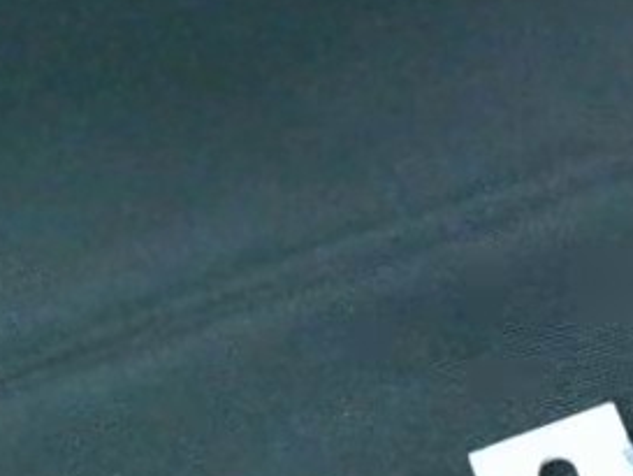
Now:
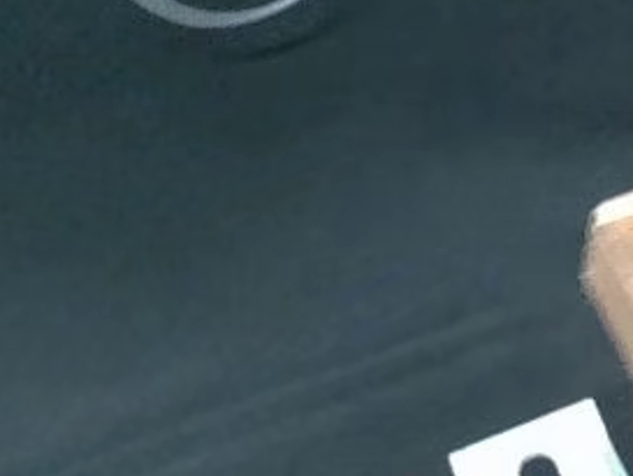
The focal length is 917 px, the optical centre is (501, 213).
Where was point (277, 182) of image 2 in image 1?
[335, 14]
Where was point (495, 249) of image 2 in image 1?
[586, 88]
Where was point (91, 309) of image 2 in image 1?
[129, 152]
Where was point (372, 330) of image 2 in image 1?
[447, 176]
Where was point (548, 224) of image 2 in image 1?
out of view
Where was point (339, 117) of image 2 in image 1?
out of view
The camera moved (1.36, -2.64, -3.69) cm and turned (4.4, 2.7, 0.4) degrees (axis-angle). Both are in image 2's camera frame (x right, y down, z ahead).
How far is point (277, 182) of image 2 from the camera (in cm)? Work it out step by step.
In image 1: (335, 14)
Lens distortion: small
Corrected for the turn = (335, 14) rotated by (-4.4, -2.7, -0.4) degrees = (291, 86)
Shift in y = 86 - 182 = -96 px
Pixels from centre = 86 - 213 = -127 px
Depth = (focal length × move down - pixels from centre × move ahead) / shift = (917 × (-2.64) - (-127) × (-3.69)) / (-96) = (-2420.88 - 468.63) / (-96) = -2889.51 / (-96) = 30.1 cm
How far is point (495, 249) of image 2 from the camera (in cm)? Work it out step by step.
In image 1: (586, 88)
Lens distortion: small
Corrected for the turn = (586, 88) rotated by (-4.4, -2.7, -0.4) degrees = (541, 159)
Shift in y = 159 - 249 = -90 px
Pixels from centre = 159 - 213 = -54 px
Depth = (focal length × move down - pixels from centre × move ahead) / shift = (917 × (-2.64) - (-54) × (-3.69)) / (-90) = (-2420.88 - 199.26) / (-90) = -2620.14 / (-90) = 29.1 cm
